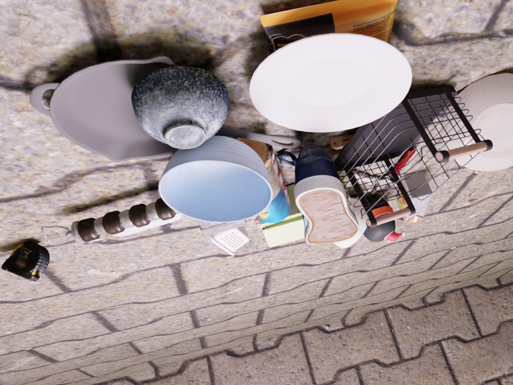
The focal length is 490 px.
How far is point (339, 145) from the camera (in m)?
0.844
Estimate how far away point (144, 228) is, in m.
0.926
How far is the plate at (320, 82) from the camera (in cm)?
63.7
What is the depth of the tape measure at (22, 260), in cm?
87.6
